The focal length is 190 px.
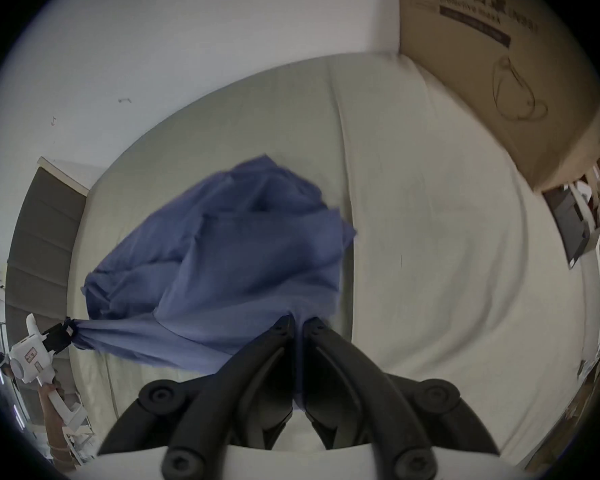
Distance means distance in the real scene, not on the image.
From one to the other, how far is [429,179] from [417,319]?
0.564 feet

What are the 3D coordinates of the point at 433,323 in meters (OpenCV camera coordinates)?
(0.137, 0.085, 0.155)

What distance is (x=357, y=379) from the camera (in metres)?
0.053

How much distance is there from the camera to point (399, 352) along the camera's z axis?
0.506ft

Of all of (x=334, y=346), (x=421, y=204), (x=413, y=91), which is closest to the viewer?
(x=334, y=346)

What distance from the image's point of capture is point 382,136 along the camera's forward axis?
24.3cm

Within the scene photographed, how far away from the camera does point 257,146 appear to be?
28.4cm

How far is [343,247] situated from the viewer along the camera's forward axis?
20.0cm

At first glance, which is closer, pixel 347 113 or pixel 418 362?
pixel 418 362

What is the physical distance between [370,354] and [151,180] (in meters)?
0.507

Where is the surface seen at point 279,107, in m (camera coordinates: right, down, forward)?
(-0.039, -0.256, 0.315)

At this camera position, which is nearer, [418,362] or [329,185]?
[418,362]

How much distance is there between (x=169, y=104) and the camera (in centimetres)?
44.4

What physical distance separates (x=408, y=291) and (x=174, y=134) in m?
0.590

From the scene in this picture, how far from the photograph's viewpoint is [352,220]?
0.210 metres

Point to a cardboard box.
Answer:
(500, 65)

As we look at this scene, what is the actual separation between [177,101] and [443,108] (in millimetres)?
750

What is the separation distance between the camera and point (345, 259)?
19.8 cm
